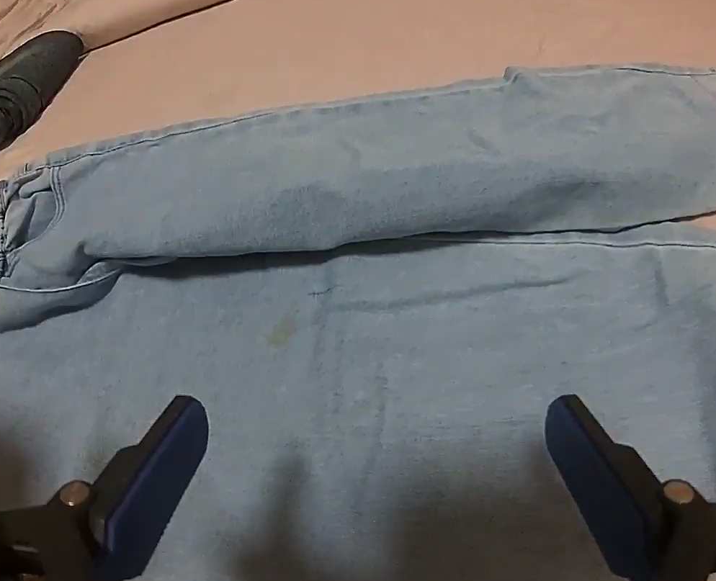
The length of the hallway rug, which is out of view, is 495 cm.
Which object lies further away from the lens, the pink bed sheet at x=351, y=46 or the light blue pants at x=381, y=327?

pink bed sheet

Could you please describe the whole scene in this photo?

A pair of light blue denim pants is spread out on a pinkish fabric surface, with one leg lying partly folded over. Two dark gripper fingers reach in from the lower left and lower right. A dark, rounded object is partly visible in the upper left corner.

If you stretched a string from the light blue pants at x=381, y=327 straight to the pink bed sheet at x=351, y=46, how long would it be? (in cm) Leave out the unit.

28.8

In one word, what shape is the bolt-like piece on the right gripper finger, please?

Round

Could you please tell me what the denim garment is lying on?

A pinkish fabric surface

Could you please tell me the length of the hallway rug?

The hallway rug is 495 cm long.

